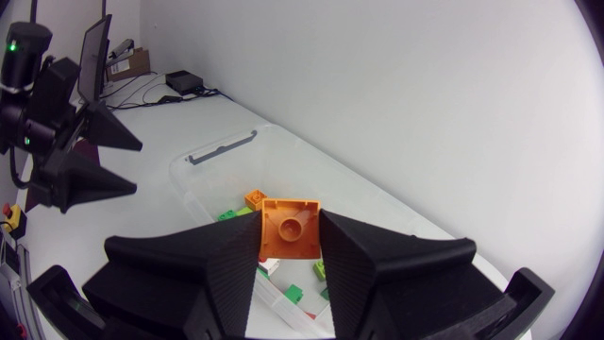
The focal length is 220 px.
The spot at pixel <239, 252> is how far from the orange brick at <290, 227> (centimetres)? Approx. 4.3 centimetres.
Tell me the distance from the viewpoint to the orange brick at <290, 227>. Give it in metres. Approx. 0.104 metres.
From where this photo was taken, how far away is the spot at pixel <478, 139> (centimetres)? Approx. 32.5 centimetres.
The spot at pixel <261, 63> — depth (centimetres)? Approx. 66.5 centimetres.
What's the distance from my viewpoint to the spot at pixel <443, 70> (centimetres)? Approx. 33.0 centimetres.
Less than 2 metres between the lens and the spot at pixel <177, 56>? Yes.
